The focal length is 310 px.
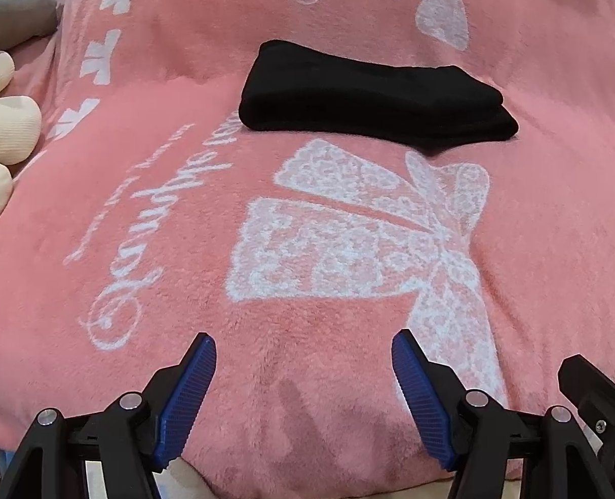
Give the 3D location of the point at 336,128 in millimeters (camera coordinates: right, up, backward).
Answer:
(31, 128, -314)

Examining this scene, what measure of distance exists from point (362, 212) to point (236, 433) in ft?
0.590

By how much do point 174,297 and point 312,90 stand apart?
9.34 inches

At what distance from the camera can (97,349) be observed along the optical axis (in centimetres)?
17.2

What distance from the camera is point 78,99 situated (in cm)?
43.5

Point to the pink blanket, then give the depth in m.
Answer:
[558, 247], 0.215 m

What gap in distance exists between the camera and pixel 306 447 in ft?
0.512

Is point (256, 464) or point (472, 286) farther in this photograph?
point (472, 286)

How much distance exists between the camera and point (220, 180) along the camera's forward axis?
253 mm

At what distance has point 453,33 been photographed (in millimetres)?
405

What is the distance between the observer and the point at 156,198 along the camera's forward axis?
0.237 metres

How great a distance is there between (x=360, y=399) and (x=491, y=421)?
106 mm

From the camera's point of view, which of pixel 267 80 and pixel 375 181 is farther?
pixel 267 80

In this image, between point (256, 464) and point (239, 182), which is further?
point (239, 182)

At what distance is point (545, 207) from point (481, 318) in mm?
158

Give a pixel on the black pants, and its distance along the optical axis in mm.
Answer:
(375, 100), 296 mm

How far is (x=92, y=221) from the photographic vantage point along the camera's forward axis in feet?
0.739

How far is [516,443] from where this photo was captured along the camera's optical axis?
5.6cm

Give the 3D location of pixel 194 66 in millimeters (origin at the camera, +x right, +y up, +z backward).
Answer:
(-194, 318, -450)
